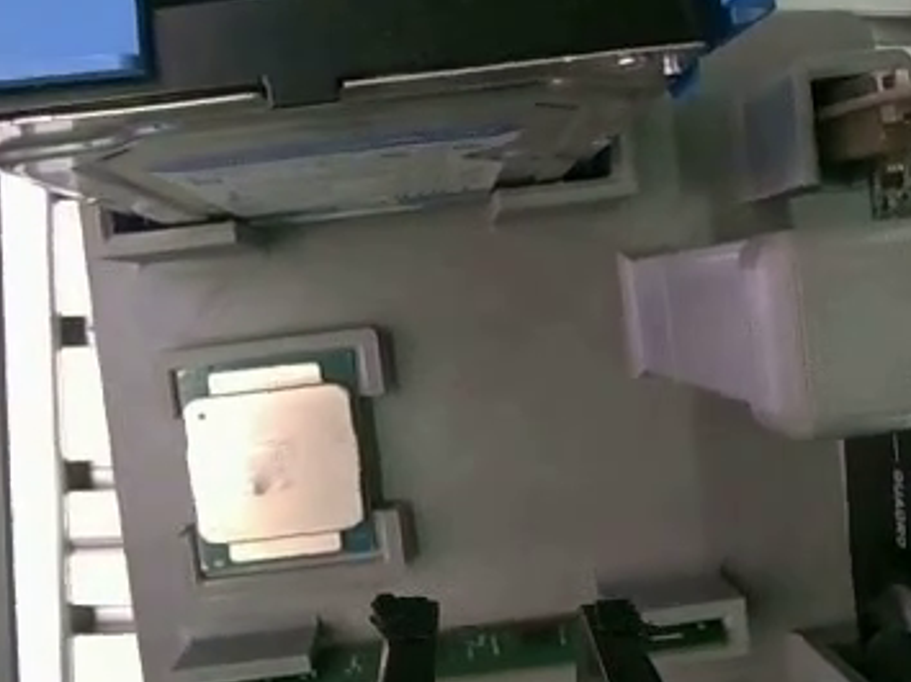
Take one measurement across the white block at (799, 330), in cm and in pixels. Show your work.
Actual size ≈ 2.9 cm
Opposite edges: (787, 229), (812, 439)
Size in pixels = √((812 - 787)² + (439 - 229)²) = 211 px
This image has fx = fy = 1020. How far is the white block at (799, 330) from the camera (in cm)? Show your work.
Distance = focal length × actual size / size in pixels = 1020 × 2.9 / 211 = 14.0 cm
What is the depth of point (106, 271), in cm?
26.8
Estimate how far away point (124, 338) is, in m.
0.268
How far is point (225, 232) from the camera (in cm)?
23.1
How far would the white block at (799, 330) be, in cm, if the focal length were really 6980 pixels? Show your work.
Distance = focal length × actual size / size in pixels = 6980 × 2.9 / 211 = 95.9 cm
